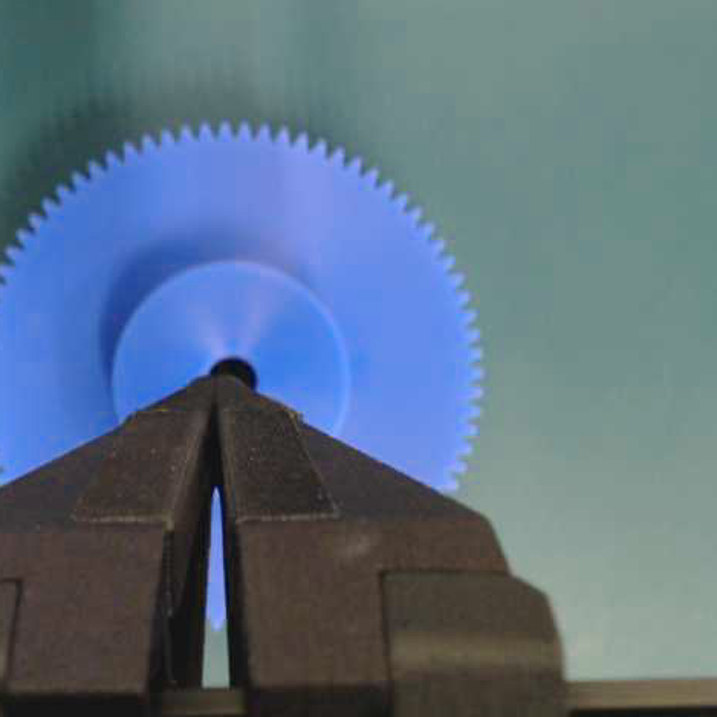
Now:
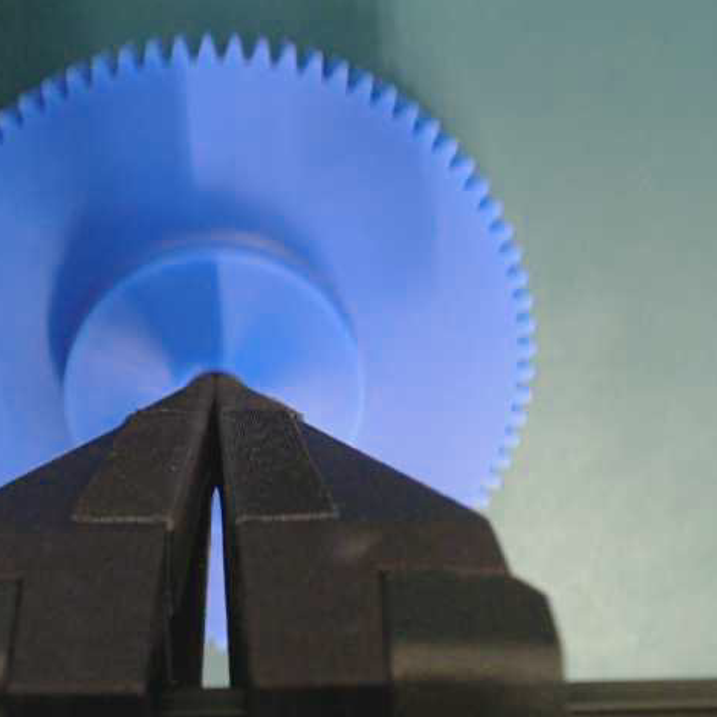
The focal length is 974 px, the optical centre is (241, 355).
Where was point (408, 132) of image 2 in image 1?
[371, 186]
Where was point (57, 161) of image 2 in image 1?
[114, 206]
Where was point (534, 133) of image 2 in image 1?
[464, 200]
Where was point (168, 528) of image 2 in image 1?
on the gripper
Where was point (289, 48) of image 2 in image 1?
[283, 129]
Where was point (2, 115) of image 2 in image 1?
[75, 174]
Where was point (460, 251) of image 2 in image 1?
[416, 274]
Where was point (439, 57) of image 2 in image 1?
[391, 145]
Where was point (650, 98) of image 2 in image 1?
[546, 175]
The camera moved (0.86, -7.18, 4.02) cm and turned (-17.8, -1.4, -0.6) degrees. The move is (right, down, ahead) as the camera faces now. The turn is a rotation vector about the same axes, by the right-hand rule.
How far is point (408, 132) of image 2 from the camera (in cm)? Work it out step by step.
In image 1: (371, 186)
Lens distortion: small
Corrected for the turn = (371, 186) rotated by (17.8, 1.4, 0.6) degrees = (415, -155)
Disparity in y = -155 − 132 = -287 px
Pixels from centre = -155 − 355 = -510 px
Depth = (focal length × move down − pixels from centre × move ahead) ÷ disparity = (974 × (-7.18) − (-510) × 4.02) ÷ (-287) = (-6993.32 − (-2050.2)) ÷ (-287) = -4943.12 ÷ (-287) = 17.2 cm
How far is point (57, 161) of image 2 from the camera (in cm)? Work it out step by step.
In image 1: (114, 206)
Lens distortion: small
Corrected for the turn = (114, 206) rotated by (17.8, 1.4, 0.6) degrees = (130, -131)
Disparity in y = -131 − 161 = -292 px
Pixels from centre = -131 − 355 = -486 px
Depth = (focal length × move down − pixels from centre × move ahead) ÷ disparity = (974 × (-7.18) − (-486) × 4.02) ÷ (-292) = (-6993.32 − (-1953.72)) ÷ (-292) = -5039.6 ÷ (-292) = 17.3 cm
